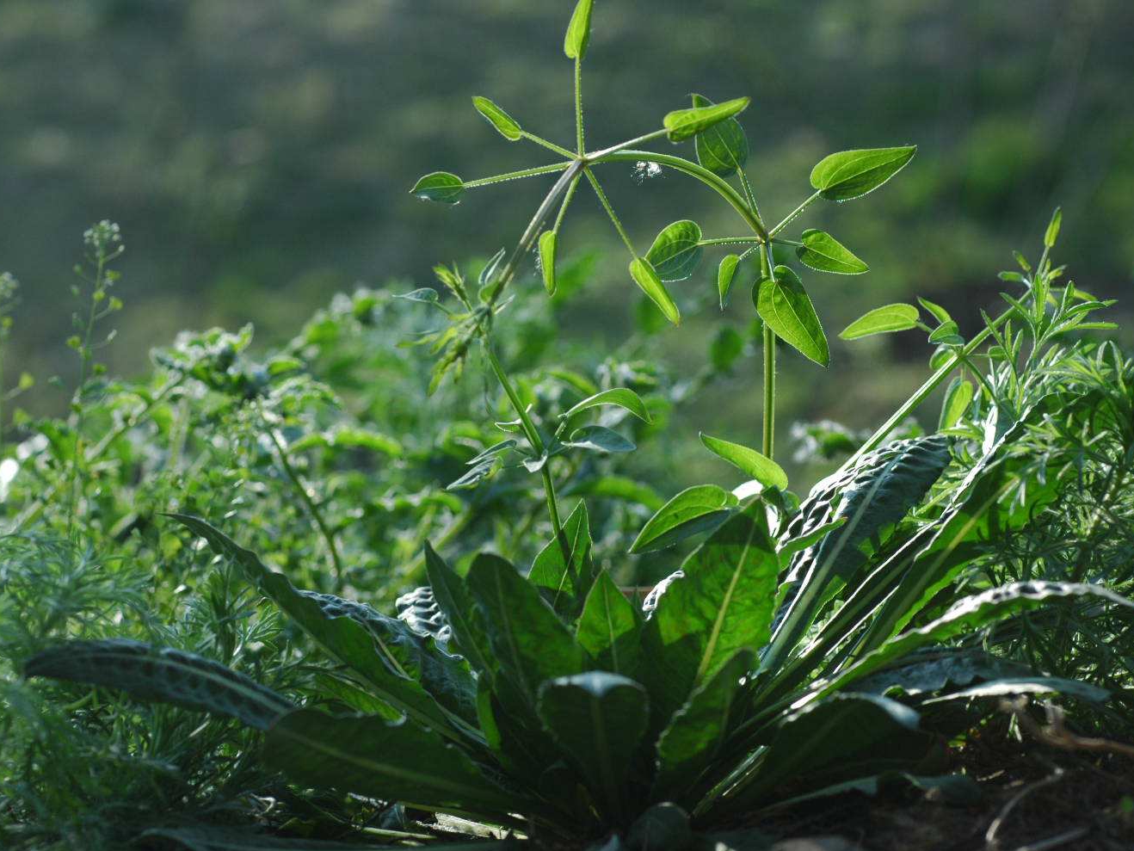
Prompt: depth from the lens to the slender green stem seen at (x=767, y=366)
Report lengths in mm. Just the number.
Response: 665

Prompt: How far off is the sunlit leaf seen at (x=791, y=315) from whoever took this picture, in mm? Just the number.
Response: 638

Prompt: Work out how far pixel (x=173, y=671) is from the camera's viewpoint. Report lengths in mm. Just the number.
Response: 580

